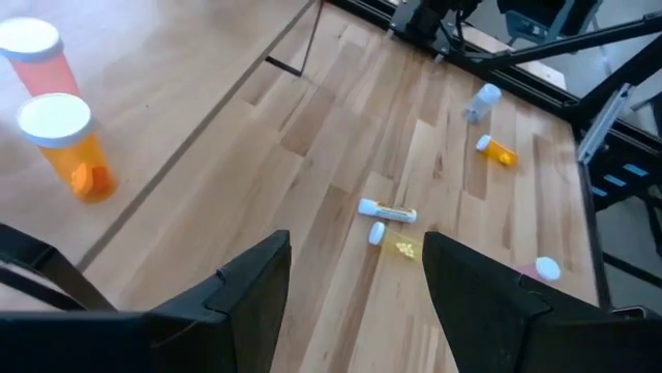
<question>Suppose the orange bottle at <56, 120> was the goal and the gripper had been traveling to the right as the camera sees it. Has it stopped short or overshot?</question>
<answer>overshot</answer>
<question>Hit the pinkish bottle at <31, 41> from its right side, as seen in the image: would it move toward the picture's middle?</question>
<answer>no</answer>
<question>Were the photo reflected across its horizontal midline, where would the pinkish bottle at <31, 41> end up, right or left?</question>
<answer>left</answer>
